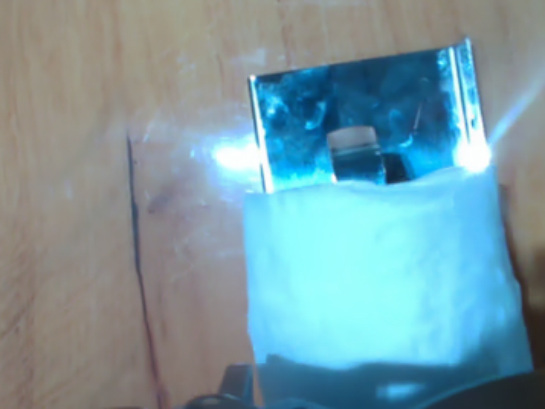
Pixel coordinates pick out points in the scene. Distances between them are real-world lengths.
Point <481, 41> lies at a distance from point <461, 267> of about 146 mm.
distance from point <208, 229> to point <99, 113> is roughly 79 mm
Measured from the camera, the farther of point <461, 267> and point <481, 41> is point <481, 41>.
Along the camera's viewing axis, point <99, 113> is 343 mm out.
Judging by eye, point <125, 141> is 341 mm from the camera.
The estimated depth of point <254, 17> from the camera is 332 mm.
